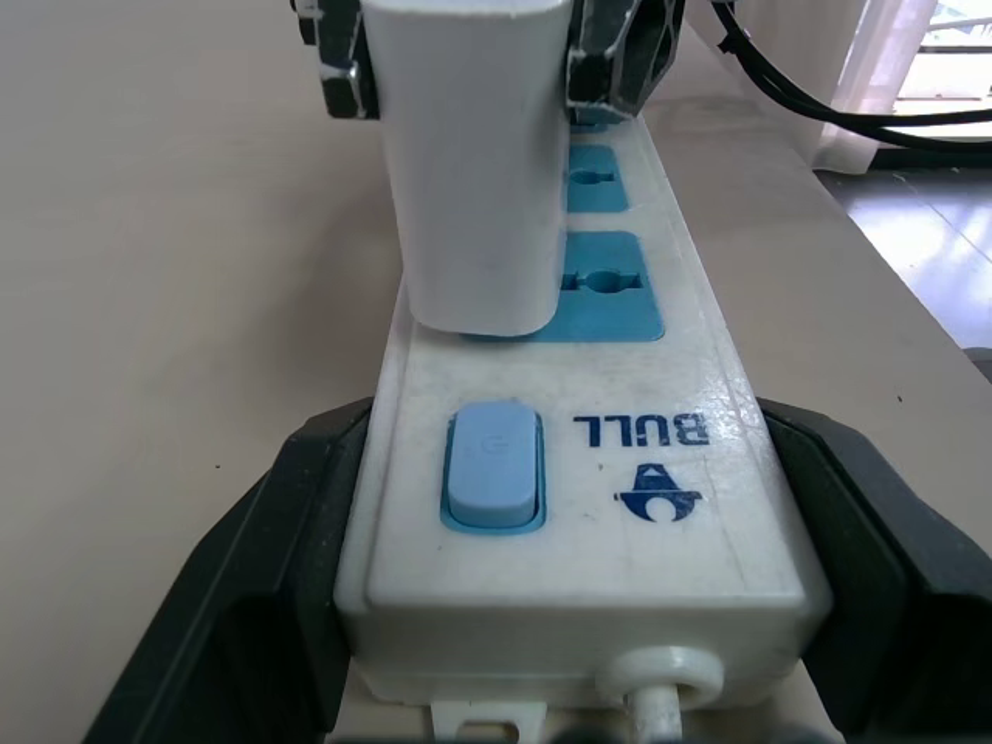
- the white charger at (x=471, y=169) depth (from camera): 3.0 inches
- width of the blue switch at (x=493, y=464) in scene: 0.5 inches
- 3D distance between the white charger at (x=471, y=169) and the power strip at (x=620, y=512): 1.8 inches
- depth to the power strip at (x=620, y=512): 3.0 inches
